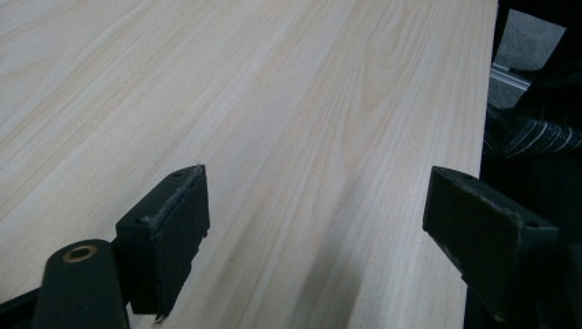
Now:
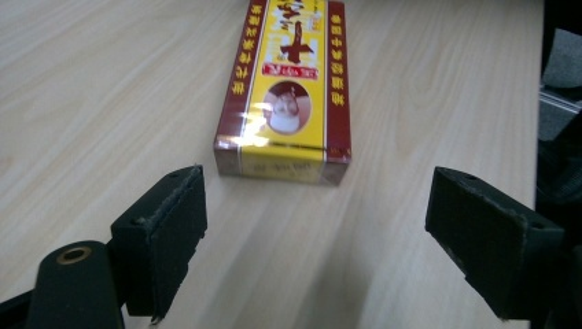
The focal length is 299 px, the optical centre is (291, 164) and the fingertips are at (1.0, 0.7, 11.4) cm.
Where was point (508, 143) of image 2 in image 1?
[462, 100]
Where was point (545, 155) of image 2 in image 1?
[499, 120]
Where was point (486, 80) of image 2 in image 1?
[445, 45]
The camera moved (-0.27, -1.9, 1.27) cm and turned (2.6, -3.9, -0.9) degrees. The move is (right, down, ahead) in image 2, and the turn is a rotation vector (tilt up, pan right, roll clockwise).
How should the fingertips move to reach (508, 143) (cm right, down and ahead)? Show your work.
Same point in image 1: (462, 100)
Lens distortion: small
With the camera's turn undone = (462, 100) rotated by (-2.6, 3.9, 0.9) degrees = (489, 115)
Shift in y = 115 - 143 = -28 px
Pixels from centre = 115 - 164 = -49 px
Depth = (focal length * move down - pixels from centre * move ahead) / shift = (299 * (-1.9) - (-49) * 1.27) / (-28) = (-568.1 - (-62.23)) / (-28) = -505.87 / (-28) = 18.1 cm
Right of the camera ~ 13.3 cm
Down from the camera ~ -1.3 cm
Offset = (right, down, depth) - fingertips = (13.3, -1.3, 18.1) - (1.0, 0.7, 11.4) = (12.3, -2.0, 6.7) cm
Is that point where the fingertips would close? no
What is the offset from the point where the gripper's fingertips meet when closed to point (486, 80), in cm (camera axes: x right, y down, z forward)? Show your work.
Same point in image 1: (445, 45)
Lens distortion: small
With the camera's turn undone = (445, 45) rotated by (-2.6, 3.9, 0.9) degrees = (471, 59)
Shift in y = 59 - 80 = -21 px
Pixels from centre = 59 - 164 = -105 px
Depth = (focal length * move down - pixels from centre * move ahead) / shift = (299 * (-1.9) - (-105) * 1.27) / (-21) = (-568.1 - (-133.35)) / (-21) = -434.75 / (-21) = 20.7 cm
Right of the camera ~ 13.7 cm
Down from the camera ~ -5.9 cm
Offset = (right, down, depth) - fingertips = (13.7, -5.9, 20.7) - (1.0, 0.7, 11.4) = (12.7, -6.6, 9.3) cm
Is that point where the fingertips would close? no
